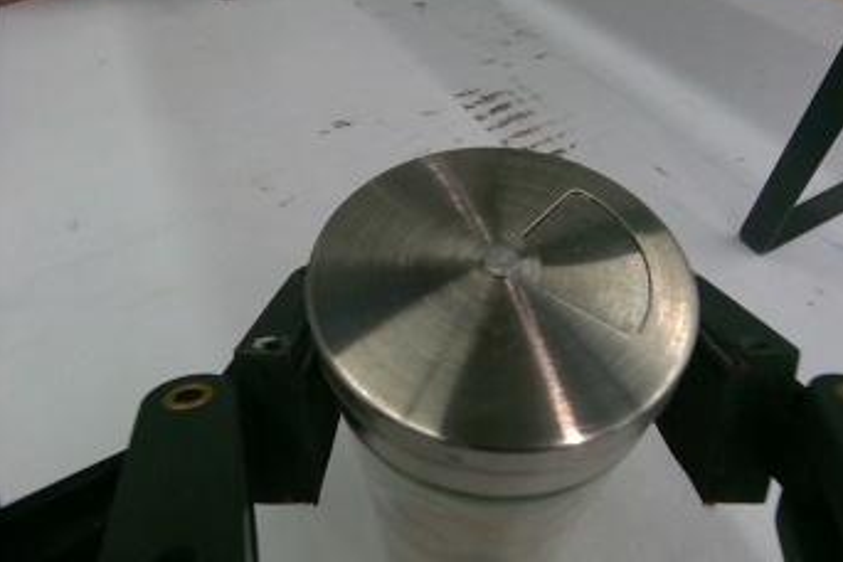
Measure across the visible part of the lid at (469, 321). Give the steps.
True size ≈ 4.4 cm
Opposite edges: (311, 321), (696, 321)
Size in pixels = 696 − 311 = 385 px
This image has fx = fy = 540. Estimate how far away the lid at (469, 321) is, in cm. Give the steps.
Distance = focal length × true size ÷ size in pixels = 540 × 4.4 ÷ 385 = 6.2 cm
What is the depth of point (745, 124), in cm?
25.8
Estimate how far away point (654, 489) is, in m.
0.145
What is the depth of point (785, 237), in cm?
20.6
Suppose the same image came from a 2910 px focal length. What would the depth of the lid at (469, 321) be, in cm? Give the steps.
Distance = focal length × true size ÷ size in pixels = 2910 × 4.4 ÷ 385 = 33.3 cm
